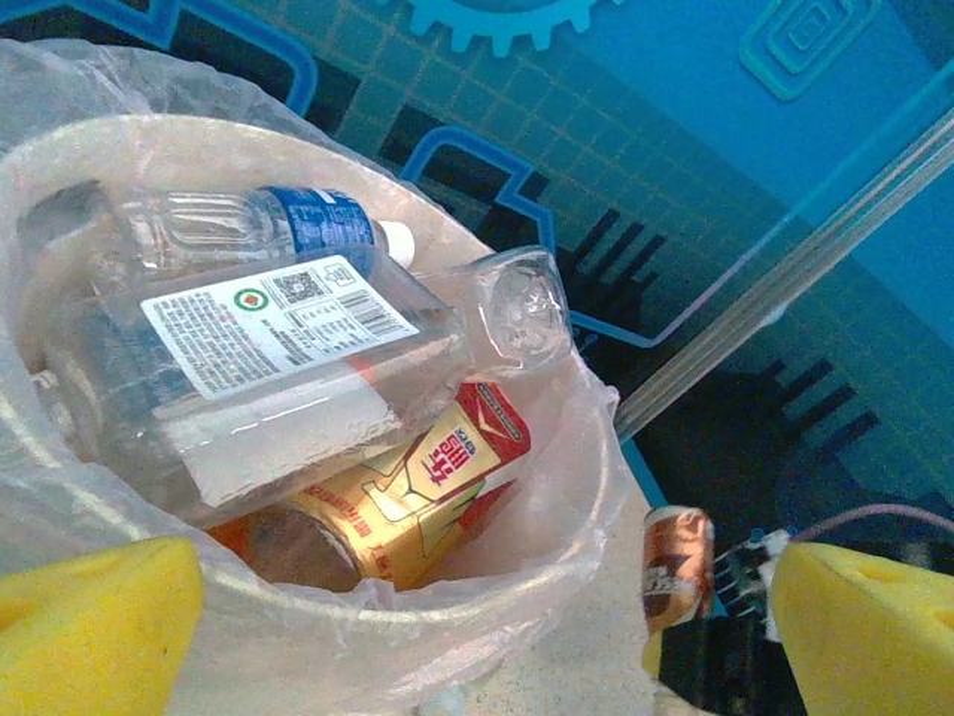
[request] Is the blue label near (x=325, y=220) further left than the gripper is? Return JSON.
[reply] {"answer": true}
[request] Distance from the jaw tips to the blue label near (x=325, y=220) along the approach axis? Use cm. Return JSON.
[reply] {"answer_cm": 21.0}
[request] is the gripper right of the translucent whitish bin near (x=289, y=649)
Return JSON.
[reply] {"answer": true}
[request] How far forward until the jaws are level with the translucent whitish bin near (x=289, y=649)? Use cm. Return JSON.
[reply] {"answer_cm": 3.1}
